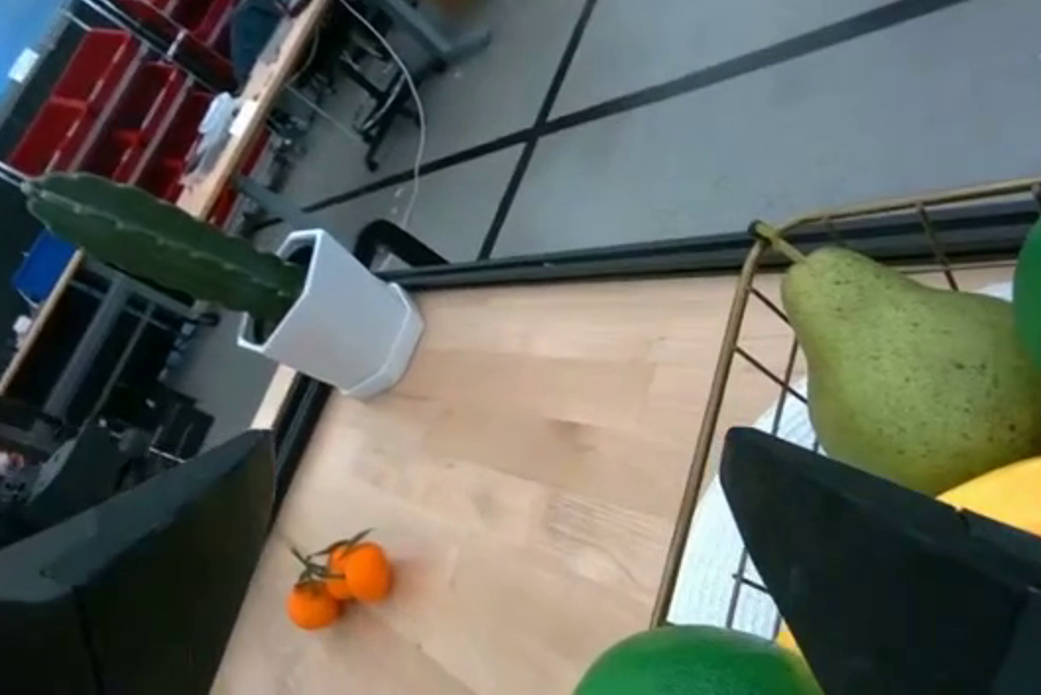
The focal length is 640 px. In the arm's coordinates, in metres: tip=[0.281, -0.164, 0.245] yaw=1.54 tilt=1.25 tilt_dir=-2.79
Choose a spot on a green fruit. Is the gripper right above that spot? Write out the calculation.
Green fruit: pixel (679, 658)
Where the gripper would land: (973, 690)
Offset right in the picture ≈ -0.026 m
Offset up in the picture ≈ -0.012 m (measured parallel to the ground, though from here the point appears above the landing spot)
Picture right, in the arm's axes = (cos(yaw), sin(yaw)) = (cos(1.54), sin(1.54)) = (0.031, 1.000)
Picture up, in the arm's axes = (-sin(yaw), cos(yaw)) = (-1.000, 0.031)
Move = offset right × picture right + offset up × picture up = -0.026 × (0.031, 1.000) + (-0.012) × (-1.000, 0.031) = (0.011, -0.026) m
Target = tip + move = (0.281, -0.164) + (0.011, -0.026) = (0.292, -0.190) m
Length of the move = √(0.011² + (-0.026)²) = 0.028 m
Lined up (within 0.02 m)? 0.028 ≥ 0.02, so no
